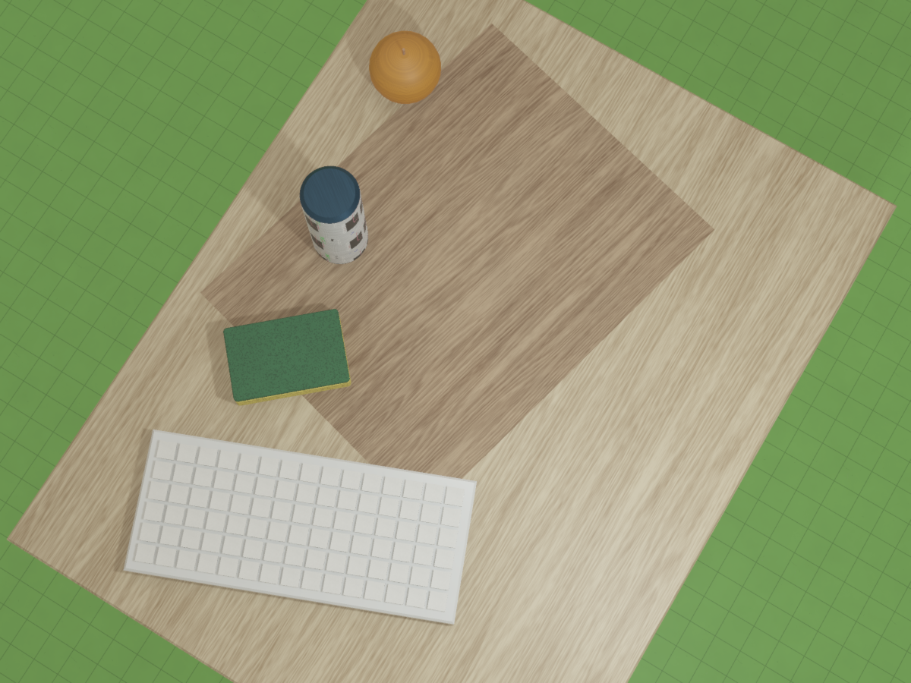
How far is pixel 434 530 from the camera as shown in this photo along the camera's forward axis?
1415 millimetres

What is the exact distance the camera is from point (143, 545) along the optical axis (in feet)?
4.63

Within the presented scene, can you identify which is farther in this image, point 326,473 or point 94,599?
point 94,599

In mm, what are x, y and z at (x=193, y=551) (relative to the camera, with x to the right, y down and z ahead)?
(-236, 189, 1414)

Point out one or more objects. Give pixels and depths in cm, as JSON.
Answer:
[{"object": "keyboard", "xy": [301, 527], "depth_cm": 141.6}]

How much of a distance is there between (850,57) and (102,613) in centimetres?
137.1

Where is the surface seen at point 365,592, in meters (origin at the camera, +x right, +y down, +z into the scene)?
(-0.080, 0.224, 1.402)

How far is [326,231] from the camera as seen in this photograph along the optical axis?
138.6 centimetres

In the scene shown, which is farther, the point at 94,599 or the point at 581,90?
the point at 94,599

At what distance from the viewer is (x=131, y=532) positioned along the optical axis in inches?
55.90

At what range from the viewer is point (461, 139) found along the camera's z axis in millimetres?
1520

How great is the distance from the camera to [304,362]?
1.44 metres

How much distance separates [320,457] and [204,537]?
12.6 cm

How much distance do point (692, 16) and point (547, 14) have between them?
2.970 feet

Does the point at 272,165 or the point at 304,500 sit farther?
the point at 272,165

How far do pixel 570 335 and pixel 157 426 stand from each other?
39.3 cm

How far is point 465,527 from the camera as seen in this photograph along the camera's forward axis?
141.9 cm

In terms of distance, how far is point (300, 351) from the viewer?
4.741 ft
